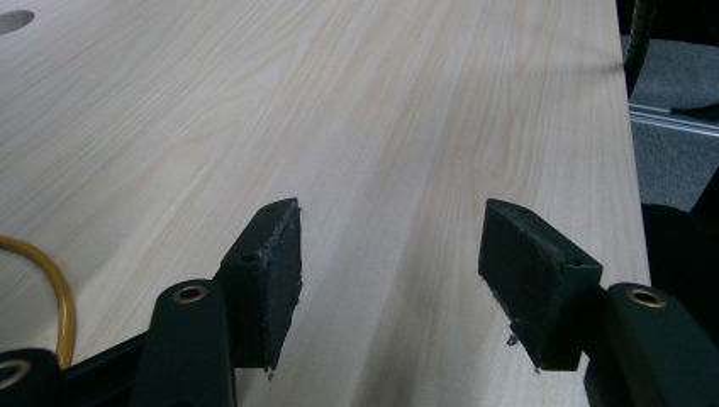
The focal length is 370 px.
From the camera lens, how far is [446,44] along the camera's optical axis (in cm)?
28.1

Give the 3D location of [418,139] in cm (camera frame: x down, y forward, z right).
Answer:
(-3.8, 21.9, 3.5)

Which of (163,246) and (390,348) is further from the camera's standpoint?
(163,246)

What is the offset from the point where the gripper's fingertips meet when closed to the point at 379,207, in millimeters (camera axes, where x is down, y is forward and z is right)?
(-5, 77, 0)

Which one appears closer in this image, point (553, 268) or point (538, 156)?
point (553, 268)

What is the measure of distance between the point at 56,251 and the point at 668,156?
1458mm

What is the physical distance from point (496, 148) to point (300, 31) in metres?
0.19

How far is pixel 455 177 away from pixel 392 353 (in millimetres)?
100

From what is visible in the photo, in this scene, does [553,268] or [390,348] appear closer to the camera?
[553,268]

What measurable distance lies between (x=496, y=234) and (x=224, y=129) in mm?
190

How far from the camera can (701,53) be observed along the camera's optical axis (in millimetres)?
1446

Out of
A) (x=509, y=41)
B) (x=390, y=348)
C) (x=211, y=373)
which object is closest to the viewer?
(x=211, y=373)

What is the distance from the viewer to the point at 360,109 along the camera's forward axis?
0.784 ft

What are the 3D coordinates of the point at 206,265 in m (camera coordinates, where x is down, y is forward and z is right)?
(0.029, 0.174, -0.073)

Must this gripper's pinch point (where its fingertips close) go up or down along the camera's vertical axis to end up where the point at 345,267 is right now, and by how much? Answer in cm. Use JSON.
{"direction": "down", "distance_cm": 2.2}

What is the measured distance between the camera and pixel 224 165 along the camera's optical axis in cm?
21.3

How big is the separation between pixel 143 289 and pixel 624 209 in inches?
9.27

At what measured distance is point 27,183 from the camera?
211 millimetres

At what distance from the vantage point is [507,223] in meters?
0.09

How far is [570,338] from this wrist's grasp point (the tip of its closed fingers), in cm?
5.5

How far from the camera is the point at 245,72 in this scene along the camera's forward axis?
27.0cm

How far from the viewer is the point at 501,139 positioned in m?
0.22

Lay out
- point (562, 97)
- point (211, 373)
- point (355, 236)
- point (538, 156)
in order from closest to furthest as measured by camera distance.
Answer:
point (211, 373) → point (355, 236) → point (538, 156) → point (562, 97)

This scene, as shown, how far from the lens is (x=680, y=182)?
3.482ft

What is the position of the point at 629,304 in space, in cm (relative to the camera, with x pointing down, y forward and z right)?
(1.8, 6.5, 4.8)

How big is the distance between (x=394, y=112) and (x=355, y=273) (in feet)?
0.38

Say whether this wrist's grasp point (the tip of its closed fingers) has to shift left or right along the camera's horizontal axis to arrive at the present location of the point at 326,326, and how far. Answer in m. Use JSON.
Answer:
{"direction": "left", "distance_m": 0.023}
